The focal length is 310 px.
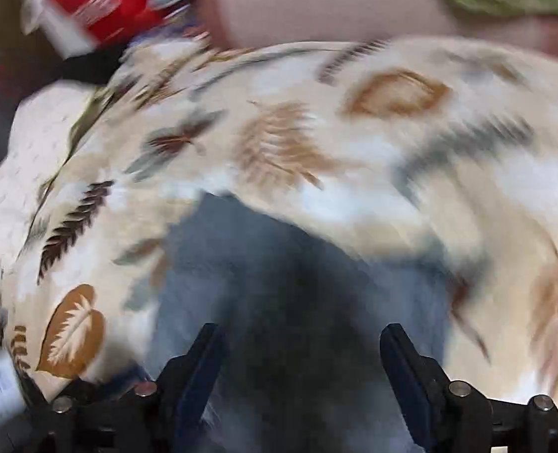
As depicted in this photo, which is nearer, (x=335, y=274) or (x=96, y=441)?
(x=96, y=441)

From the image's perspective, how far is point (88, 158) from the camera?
1.342 feet

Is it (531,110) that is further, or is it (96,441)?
(531,110)

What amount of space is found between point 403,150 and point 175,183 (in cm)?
26.3

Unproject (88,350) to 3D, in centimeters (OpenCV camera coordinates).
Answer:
(-21.4, 13.2, 27.2)

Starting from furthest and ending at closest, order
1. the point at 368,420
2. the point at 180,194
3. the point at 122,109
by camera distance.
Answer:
the point at 122,109
the point at 180,194
the point at 368,420

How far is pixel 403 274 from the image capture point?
0.19 metres

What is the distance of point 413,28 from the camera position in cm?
41.9

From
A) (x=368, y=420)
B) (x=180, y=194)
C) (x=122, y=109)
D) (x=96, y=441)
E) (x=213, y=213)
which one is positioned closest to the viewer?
(x=96, y=441)

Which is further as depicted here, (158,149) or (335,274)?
(158,149)

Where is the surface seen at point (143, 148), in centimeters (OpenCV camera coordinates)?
(-21.1, -12.2, 43.3)

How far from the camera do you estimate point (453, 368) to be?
18.3cm

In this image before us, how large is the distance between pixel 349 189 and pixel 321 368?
0.564 ft

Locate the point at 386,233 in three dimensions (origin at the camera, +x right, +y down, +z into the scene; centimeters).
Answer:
(8.9, 0.5, 24.5)

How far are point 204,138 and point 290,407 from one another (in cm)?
34.1

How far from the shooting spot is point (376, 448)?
0.16m

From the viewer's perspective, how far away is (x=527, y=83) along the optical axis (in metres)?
0.30

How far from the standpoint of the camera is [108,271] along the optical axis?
0.32 meters

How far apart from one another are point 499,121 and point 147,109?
55.1 centimetres

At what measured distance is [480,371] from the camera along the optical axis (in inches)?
6.79

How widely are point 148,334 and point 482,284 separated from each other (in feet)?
0.99

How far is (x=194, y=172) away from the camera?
14.18 inches

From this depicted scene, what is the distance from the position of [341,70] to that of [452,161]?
0.738ft
